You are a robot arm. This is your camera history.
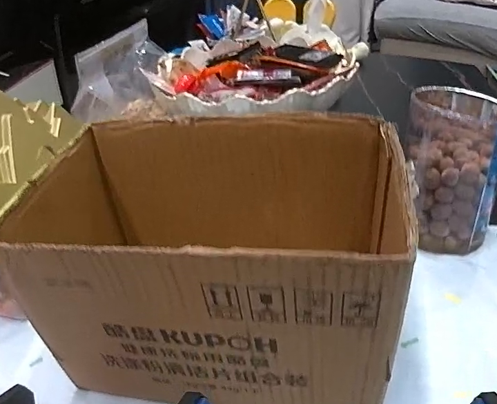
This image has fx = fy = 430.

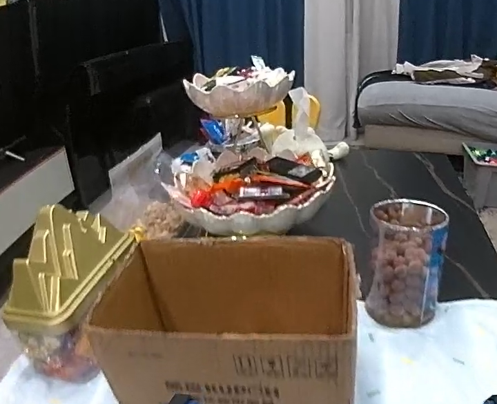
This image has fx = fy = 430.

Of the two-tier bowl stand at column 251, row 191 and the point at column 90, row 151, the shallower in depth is the two-tier bowl stand at column 251, row 191.
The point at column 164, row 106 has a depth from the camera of 92 in.
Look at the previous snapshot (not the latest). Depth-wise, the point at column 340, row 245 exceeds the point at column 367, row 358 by 6 in.
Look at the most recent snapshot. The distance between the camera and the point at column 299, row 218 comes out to 26 in.
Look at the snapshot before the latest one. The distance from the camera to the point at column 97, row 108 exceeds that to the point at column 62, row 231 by 11 in.
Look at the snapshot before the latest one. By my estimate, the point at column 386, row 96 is 29 in from the camera.
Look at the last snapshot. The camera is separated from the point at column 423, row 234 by 18 in.
